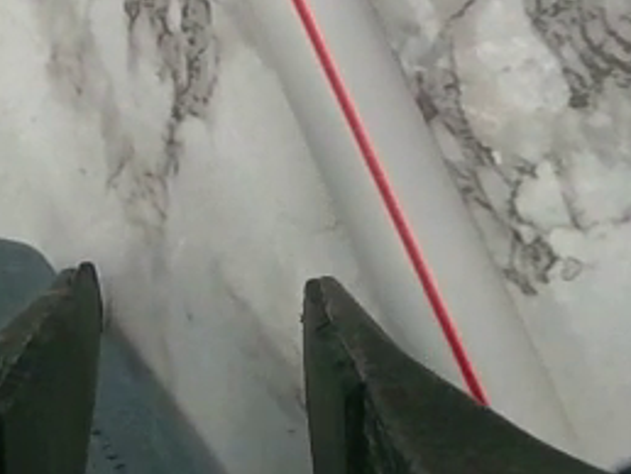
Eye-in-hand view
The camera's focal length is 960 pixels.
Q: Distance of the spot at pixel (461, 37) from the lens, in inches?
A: 8.7
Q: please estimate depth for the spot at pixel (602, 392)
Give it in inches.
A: 8.2
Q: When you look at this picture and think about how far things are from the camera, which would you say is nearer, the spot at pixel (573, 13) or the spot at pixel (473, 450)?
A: spot at pixel (473, 450)
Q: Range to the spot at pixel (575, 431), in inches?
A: 8.2
